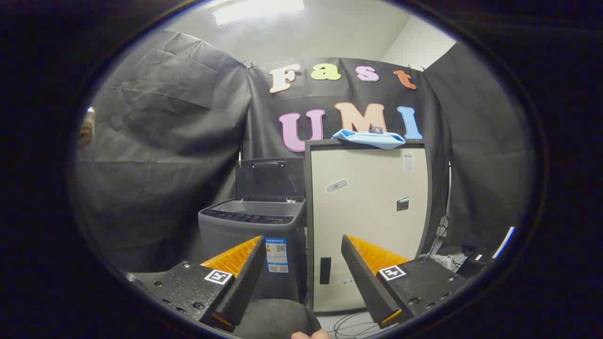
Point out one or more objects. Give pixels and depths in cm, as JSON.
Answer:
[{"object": "label", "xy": [276, 254], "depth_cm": 36.6}, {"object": "clothes", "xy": [369, 138], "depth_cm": 33.6}, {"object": "taller cream cabinet", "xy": [367, 221], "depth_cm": 36.8}, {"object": "washing machine", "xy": [253, 232], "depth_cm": 38.1}]

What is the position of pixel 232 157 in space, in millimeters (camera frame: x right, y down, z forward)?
(-447, -132, 872)

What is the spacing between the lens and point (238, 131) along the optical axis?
88.9 cm

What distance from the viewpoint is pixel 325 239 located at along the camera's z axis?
0.377 m

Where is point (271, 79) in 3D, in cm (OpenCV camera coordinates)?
(-25.1, -81.8, 91.0)

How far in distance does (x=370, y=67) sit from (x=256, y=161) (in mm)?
1194

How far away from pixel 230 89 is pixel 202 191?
77.4 cm

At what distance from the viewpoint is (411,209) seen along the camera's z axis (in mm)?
357

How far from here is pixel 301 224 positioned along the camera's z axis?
474mm

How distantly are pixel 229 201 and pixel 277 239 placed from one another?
16.97 inches

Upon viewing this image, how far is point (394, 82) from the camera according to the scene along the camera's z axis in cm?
83.0

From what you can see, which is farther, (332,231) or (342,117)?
(342,117)

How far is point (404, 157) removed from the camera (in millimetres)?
357

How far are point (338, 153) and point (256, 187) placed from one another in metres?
0.476

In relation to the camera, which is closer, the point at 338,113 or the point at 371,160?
the point at 371,160

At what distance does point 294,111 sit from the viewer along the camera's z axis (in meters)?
0.910

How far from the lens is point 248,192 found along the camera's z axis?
0.713m

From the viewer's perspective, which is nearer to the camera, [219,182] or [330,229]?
[330,229]
